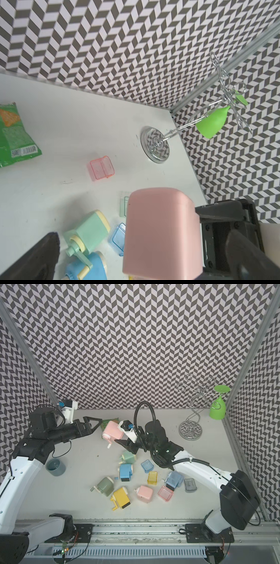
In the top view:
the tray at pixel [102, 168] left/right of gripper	left
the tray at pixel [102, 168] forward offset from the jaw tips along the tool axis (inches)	14.5
